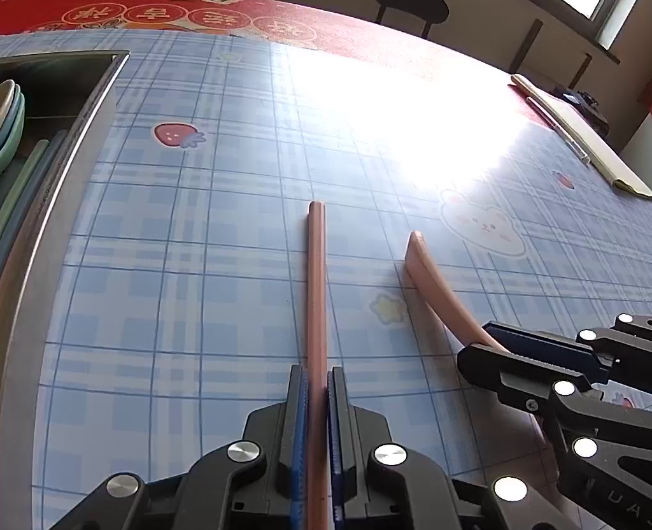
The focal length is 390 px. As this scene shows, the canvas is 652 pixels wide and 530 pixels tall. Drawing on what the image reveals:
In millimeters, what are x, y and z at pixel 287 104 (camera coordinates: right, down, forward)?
(-26, -111, 254)

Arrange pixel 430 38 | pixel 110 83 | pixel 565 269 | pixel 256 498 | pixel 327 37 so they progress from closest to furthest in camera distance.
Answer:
pixel 256 498 < pixel 110 83 < pixel 565 269 < pixel 327 37 < pixel 430 38

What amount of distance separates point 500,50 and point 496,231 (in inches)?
54.66

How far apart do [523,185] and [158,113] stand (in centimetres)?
27.7

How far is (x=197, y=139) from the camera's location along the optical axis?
0.202 m

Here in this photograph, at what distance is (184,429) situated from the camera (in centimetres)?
10.9

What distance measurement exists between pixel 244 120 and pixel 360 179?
0.263 ft

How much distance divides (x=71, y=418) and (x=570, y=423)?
159mm

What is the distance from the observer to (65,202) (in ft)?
0.403

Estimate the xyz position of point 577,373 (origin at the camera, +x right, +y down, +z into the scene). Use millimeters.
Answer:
(91, 38, 116)

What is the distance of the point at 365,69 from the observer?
34.9cm

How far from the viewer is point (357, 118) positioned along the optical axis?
27.0cm

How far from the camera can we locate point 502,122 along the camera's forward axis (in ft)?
1.251

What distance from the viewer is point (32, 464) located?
0.083m

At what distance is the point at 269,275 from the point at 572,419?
0.125 meters

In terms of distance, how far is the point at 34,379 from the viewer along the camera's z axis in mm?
94

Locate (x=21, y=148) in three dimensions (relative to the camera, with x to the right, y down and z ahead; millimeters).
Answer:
(-165, -65, 159)

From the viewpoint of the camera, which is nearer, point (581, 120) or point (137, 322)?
point (137, 322)

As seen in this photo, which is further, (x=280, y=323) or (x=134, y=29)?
(x=134, y=29)

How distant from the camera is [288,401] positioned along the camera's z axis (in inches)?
3.97

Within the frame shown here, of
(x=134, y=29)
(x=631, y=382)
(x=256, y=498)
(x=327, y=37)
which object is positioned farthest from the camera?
(x=327, y=37)

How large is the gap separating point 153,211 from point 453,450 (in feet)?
0.521
